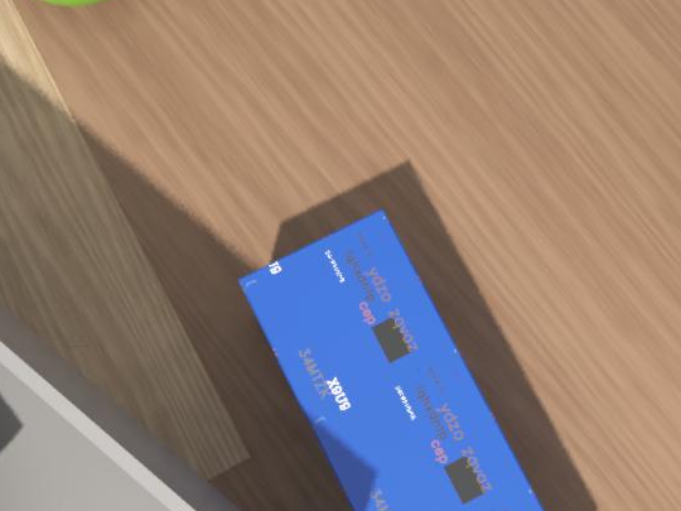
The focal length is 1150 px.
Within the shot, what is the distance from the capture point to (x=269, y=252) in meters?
0.56

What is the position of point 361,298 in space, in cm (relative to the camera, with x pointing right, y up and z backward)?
(0.9, -1.8, -47.2)

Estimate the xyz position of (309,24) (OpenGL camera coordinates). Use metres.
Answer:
(-0.016, 0.117, -0.586)

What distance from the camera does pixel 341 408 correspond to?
0.46m

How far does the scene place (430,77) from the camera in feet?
1.89

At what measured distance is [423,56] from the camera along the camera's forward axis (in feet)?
1.90

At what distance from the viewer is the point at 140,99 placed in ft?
1.90

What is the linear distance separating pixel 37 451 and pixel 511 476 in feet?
0.73

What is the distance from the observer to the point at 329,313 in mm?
471

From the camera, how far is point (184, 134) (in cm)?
57.4

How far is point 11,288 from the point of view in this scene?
0.56 meters

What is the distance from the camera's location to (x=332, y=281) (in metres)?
0.47

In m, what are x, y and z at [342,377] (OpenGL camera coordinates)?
(0.001, -0.049, -0.465)
